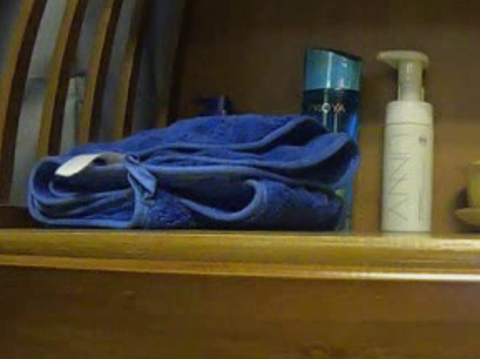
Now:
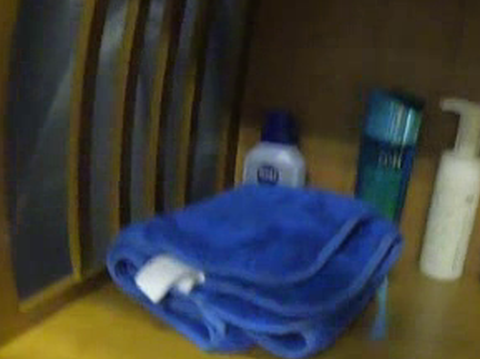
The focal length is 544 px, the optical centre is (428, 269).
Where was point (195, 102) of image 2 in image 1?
[133, 76]
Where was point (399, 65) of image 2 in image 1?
[330, 38]
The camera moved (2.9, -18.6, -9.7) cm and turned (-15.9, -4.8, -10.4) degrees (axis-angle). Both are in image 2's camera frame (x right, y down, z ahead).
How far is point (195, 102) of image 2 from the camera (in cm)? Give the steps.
Same point in image 1: (133, 76)
Lens distortion: too large to triangulate
Estimated depth: about 47.5 cm
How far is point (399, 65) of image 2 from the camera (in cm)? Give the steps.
Same point in image 1: (330, 38)
Lens distortion: too large to triangulate
Estimated depth: about 53.6 cm
